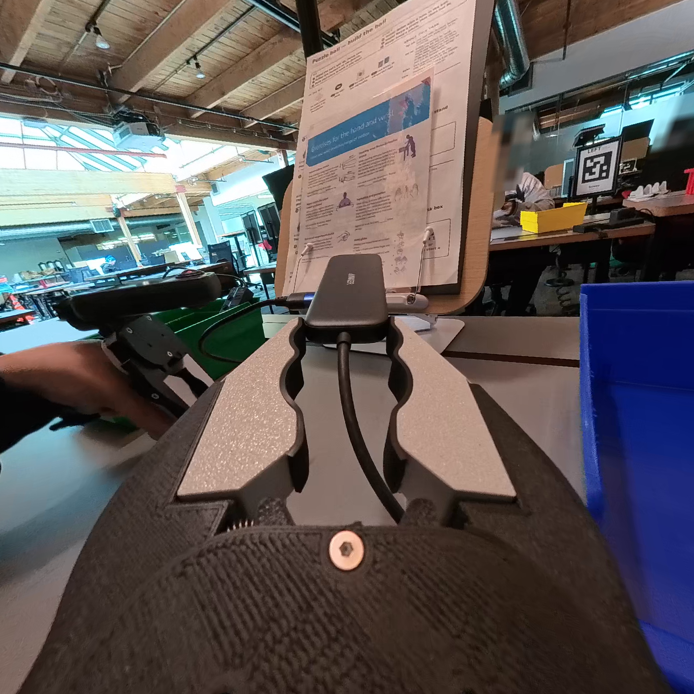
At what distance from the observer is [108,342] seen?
0.244m

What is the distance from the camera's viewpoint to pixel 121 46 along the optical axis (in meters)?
3.716

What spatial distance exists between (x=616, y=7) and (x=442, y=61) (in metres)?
7.162

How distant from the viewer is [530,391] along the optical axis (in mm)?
318

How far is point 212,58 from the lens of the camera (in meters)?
4.285

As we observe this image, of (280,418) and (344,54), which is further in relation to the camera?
(344,54)

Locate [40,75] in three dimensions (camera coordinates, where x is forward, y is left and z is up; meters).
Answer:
(3.351, 3.507, 3.099)

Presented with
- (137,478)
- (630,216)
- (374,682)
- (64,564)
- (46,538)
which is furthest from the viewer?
(630,216)

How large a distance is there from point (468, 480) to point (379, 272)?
135 millimetres

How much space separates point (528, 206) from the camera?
1.861m

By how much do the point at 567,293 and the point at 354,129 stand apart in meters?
2.889

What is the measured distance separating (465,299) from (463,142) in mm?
189

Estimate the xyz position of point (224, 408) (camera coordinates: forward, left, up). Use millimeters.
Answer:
(82, 34, -17)

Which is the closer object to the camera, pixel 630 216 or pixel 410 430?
pixel 410 430

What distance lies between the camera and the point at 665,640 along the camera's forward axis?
0.098 m

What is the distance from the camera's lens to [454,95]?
1.176 feet

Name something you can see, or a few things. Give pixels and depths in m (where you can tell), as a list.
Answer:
- blue-ringed plug [298,299]
- wooden document stand [477,224]: 0.334 m
- blue bin [639,413]: 0.258 m
- dark grey hub [348,292]: 0.155 m
- green bin [232,338]: 0.506 m

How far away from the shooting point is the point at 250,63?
439.2 centimetres
